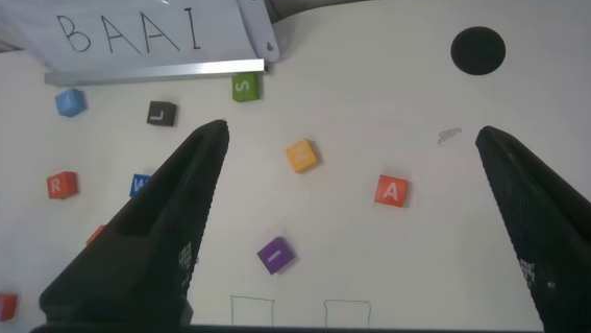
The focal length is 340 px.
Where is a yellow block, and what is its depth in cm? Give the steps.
Pixel: (301, 156)
Edges: (295, 144), (307, 168)
Size in pixels = √((307 − 295)² + (168 − 144)²) = 27 px
True size ≈ 3.2 cm
Distance from the camera = focal length × true size / size in pixels = 340 × 3.2 / 27 = 40.3 cm
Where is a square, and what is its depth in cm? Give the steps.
Pixel: (276, 255)
Edges: (264, 264), (288, 246)
Size in pixels = √((288 − 264)² + (264 − 246)²) = 30 px
True size ≈ 3.4 cm
Distance from the camera = focal length × true size / size in pixels = 340 × 3.4 / 30 = 38.5 cm
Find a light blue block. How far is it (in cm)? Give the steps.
Pixel: (70, 99)
Edges: (58, 107), (83, 98)
Size in pixels = √((83 − 58)² + (107 − 98)²) = 27 px
True size ≈ 3.5 cm
Distance from the camera = focal length × true size / size in pixels = 340 × 3.5 / 27 = 44.1 cm
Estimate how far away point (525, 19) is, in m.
0.382
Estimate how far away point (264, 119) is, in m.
0.421
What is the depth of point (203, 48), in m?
0.412
